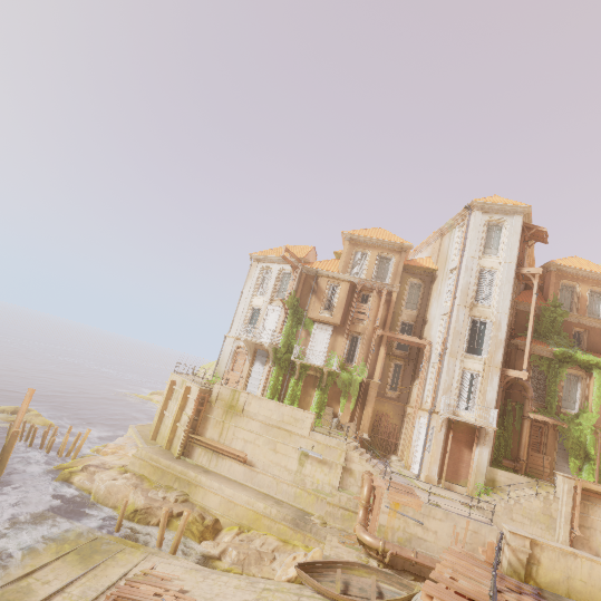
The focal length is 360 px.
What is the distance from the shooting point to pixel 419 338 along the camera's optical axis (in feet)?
102

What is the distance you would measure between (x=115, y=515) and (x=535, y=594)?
2145 cm

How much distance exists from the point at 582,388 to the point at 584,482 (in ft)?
28.4

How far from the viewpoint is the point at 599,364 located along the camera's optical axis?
25.4 meters

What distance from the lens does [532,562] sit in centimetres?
987

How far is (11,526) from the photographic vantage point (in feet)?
57.1

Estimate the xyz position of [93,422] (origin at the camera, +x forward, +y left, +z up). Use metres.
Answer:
(43.12, 25.20, -14.79)

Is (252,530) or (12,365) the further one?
(12,365)

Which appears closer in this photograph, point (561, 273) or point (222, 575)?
point (222, 575)

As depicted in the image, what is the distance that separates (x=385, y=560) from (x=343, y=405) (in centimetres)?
1230

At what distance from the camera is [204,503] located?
22.3 m

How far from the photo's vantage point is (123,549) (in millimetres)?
17639

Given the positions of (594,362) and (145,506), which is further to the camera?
(594,362)

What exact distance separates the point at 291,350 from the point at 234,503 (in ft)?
41.4

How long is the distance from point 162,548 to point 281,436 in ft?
29.7

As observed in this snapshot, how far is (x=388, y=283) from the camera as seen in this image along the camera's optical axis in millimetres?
30738

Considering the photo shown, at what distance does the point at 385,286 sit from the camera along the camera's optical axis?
30876 millimetres

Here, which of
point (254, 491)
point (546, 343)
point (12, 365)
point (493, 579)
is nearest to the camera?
point (493, 579)

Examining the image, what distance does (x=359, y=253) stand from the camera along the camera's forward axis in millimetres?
32555

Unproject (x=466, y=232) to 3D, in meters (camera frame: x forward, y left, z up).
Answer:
(27.54, -12.77, 5.21)

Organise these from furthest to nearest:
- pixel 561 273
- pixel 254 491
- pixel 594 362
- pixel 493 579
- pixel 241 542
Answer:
1. pixel 561 273
2. pixel 594 362
3. pixel 254 491
4. pixel 241 542
5. pixel 493 579

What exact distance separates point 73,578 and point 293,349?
64.9ft

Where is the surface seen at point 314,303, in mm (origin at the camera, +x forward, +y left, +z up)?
(31313, -1277, -306)
